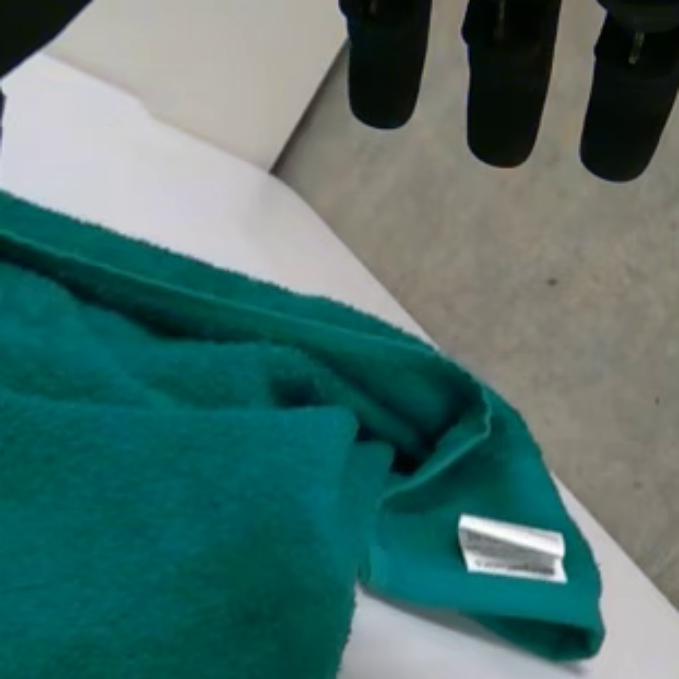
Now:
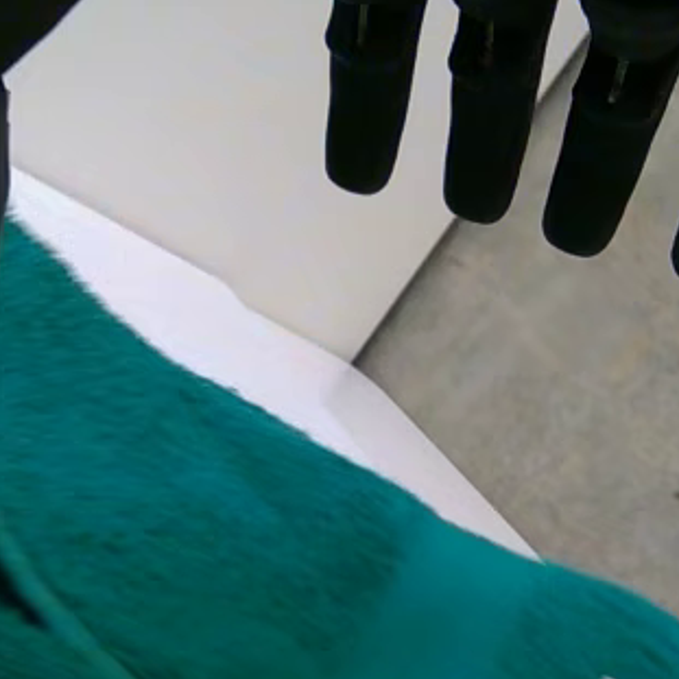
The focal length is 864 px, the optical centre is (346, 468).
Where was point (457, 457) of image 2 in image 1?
[367, 257]
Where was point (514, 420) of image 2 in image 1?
[415, 219]
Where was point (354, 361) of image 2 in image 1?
[272, 169]
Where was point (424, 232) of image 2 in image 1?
[330, 33]
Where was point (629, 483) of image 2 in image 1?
[511, 272]
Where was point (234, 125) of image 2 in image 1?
out of view
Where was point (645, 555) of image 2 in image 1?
[522, 336]
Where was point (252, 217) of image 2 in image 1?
[155, 28]
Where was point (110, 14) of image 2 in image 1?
out of view
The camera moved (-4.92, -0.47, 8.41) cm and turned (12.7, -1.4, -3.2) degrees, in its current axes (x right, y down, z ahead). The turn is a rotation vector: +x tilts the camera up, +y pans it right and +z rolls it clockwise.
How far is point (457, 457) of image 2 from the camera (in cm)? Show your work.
In image 1: (367, 257)
Lens distortion: small
Without the rotation = (367, 257) rotated by (-12.7, 1.4, 3.2) degrees = (393, 454)
Shift in x = 393 - 457 = -64 px
Pixels from centre = 393 - 346 = 47 px
Depth = (focal length * move right - pixels from centre * move ahead) / shift = (864 * (-4.92) - 47 * 8.41) / (-64) = (-4250.88 - 395.27) / (-64) = -4646.15 / (-64) = 72.6 cm
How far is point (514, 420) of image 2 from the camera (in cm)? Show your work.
In image 1: (415, 219)
Lens distortion: small
Without the rotation = (415, 219) rotated by (-12.7, 1.4, 3.2) degrees = (441, 421)
Shift in x = 441 - 514 = -73 px
Pixels from centre = 441 - 346 = 95 px
Depth = (focal length * move right - pixels from centre * move ahead) / shift = (864 * (-4.92) - 95 * 8.41) / (-73) = (-4250.88 - 798.95) / (-73) = -5049.83 / (-73) = 69.2 cm
